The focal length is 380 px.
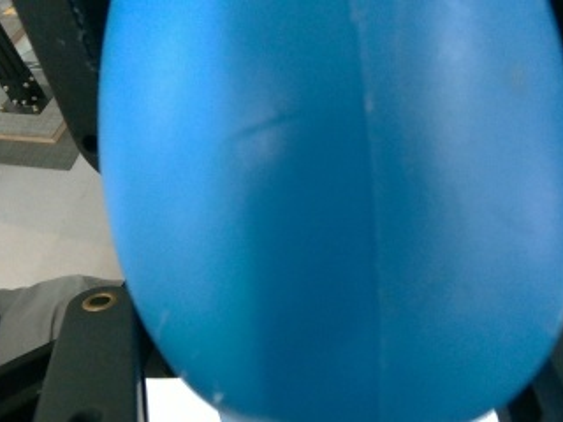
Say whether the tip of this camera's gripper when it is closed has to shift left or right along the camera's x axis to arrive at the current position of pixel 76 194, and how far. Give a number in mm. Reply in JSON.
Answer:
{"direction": "left", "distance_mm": 666}

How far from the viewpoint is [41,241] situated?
1099 millimetres

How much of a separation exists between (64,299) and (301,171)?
16.39 inches

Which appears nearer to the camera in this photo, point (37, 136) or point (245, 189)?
point (245, 189)

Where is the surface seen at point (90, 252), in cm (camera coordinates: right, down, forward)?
(-55.1, 11.9, 107.7)

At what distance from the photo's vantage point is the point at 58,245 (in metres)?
1.091

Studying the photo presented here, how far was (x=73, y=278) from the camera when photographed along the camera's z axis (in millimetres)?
432

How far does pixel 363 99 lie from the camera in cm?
4.9

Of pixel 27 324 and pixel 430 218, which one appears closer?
pixel 430 218

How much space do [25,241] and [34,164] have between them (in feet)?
1.058

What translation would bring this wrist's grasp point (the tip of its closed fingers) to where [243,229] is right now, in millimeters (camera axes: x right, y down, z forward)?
(-9, -4, -61)

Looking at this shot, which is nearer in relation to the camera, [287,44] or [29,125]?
[287,44]

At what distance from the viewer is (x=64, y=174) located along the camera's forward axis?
1248mm

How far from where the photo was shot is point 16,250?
42.56 inches

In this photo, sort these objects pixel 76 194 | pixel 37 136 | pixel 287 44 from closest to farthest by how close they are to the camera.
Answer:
pixel 287 44 < pixel 76 194 < pixel 37 136

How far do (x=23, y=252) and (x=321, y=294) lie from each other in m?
1.280

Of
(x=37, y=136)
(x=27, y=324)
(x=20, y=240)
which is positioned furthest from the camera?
(x=37, y=136)

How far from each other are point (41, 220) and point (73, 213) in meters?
0.097

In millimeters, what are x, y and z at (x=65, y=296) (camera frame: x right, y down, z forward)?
(-227, 90, 392)

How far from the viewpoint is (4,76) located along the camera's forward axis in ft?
4.309

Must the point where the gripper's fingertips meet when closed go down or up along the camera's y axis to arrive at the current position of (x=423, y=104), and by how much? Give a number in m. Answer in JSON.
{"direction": "up", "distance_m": 0.020}

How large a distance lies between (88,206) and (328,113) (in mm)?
1277

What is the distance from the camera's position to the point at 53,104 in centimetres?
142.5

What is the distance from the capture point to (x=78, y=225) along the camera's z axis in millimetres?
1130

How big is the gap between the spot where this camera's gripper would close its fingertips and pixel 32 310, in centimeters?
38.8

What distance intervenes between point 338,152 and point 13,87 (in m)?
1.695

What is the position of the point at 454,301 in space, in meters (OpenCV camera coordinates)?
(0.025, 0.013, 0.055)
